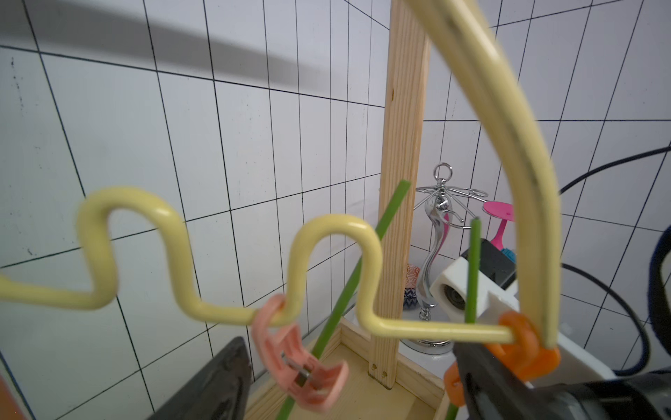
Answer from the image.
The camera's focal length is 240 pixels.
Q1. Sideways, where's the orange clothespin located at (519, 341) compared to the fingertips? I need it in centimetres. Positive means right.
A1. +6.0

